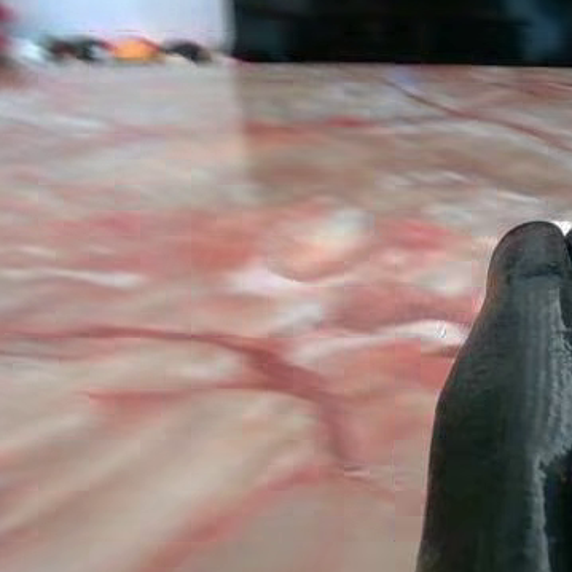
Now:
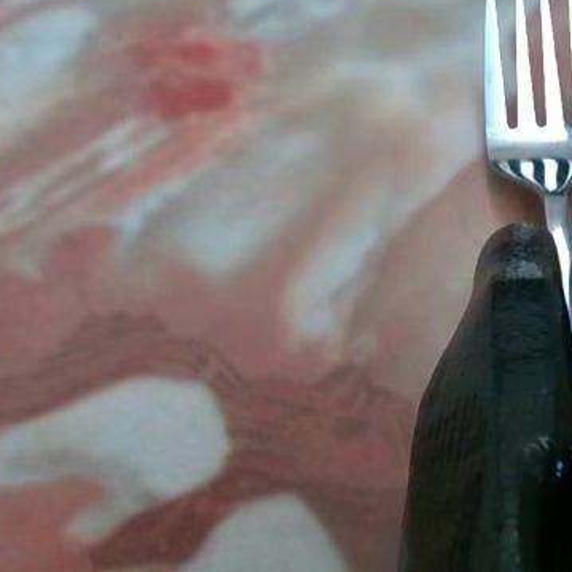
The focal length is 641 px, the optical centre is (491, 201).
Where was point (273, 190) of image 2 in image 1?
[465, 272]
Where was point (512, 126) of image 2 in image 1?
hidden
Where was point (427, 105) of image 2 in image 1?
hidden
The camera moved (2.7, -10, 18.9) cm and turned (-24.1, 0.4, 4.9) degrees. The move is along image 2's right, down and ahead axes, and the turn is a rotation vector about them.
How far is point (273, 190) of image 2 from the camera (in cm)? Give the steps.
Match in image 1: (465, 272)
Lens distortion: small
With the camera's turn undone = (465, 272) rotated by (24.1, -0.4, -4.9) degrees = (454, -2)
Shift in y = -2 - 190 = -192 px
Pixels from centre = -2 - 201 = -203 px
Depth = (focal length * move down - pixels from centre * move ahead) / shift = (641 * (-10) - (-203) * 18.9) / (-192) = (-6410 - (-3836.7)) / (-192) = -2573.3 / (-192) = 13.4 cm
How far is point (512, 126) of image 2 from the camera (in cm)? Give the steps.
Match in image 1: hidden, so can't triangulate
Estimated depth: about 14.5 cm
